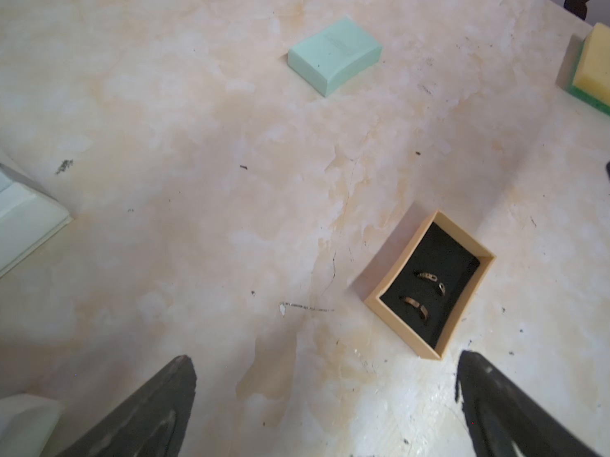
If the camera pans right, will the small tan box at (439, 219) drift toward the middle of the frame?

Yes

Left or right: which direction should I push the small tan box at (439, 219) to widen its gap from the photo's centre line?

Right

